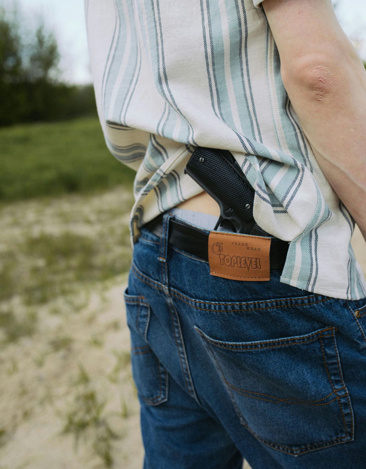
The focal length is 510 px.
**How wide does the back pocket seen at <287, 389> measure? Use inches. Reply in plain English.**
It measures about 6.0 inches.

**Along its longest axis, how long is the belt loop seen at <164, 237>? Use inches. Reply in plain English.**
I make the belt loop seen at <164, 237> about 2.5 inches.

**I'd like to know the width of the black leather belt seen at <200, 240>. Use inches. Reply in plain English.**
Something like 1.2 inches.

